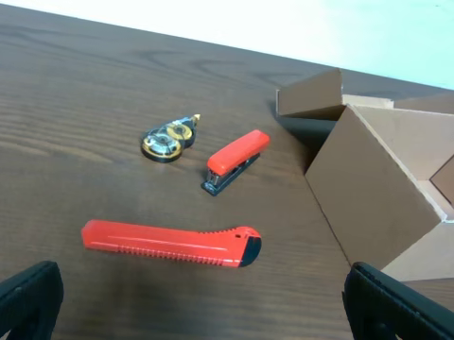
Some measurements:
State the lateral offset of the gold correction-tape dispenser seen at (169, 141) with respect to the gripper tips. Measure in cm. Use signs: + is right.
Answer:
-3.3
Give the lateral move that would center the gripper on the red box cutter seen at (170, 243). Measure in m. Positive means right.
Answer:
-0.023
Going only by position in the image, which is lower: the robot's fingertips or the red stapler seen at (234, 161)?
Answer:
The robot's fingertips
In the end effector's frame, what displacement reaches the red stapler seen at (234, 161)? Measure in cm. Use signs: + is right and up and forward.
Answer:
[3.2, -4.9, 19.7]
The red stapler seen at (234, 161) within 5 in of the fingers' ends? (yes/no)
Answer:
No
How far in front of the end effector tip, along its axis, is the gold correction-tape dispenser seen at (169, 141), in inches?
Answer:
9.6
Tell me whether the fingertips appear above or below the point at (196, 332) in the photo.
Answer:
Above
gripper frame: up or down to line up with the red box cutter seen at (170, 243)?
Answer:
down
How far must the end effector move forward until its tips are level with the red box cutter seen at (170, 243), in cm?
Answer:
12.5
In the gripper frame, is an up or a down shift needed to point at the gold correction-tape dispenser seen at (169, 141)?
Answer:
down
